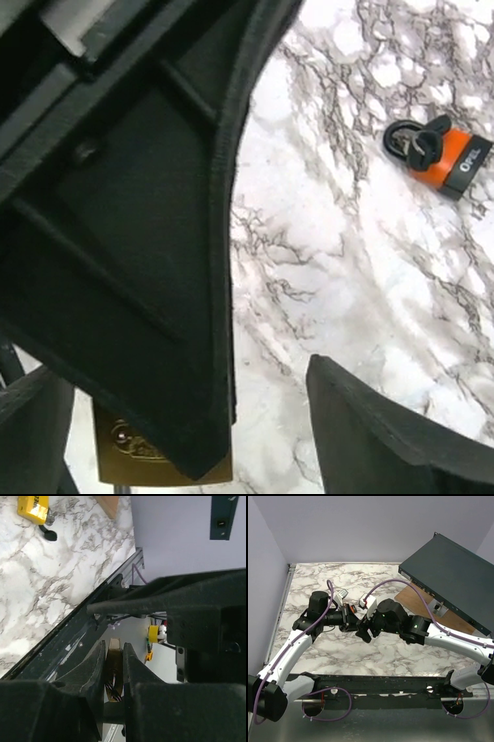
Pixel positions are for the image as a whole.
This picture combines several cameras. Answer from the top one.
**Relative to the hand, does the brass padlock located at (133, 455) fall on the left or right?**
left

